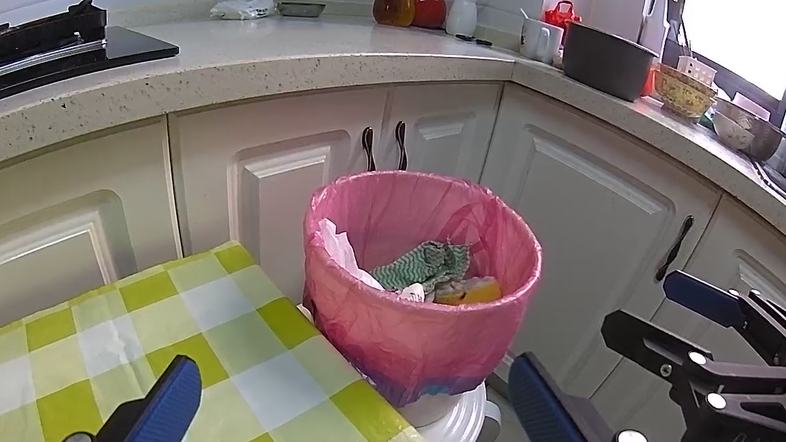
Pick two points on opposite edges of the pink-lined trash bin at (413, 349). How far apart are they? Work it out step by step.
Real size ≈ 24.9 cm
Edge pixels: (329, 184), (502, 357)
Size in pixels = √((502 − 329)² + (357 − 184)²) = 245 px
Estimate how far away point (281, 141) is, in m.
0.454
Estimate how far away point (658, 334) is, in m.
0.130
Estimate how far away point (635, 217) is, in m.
0.562
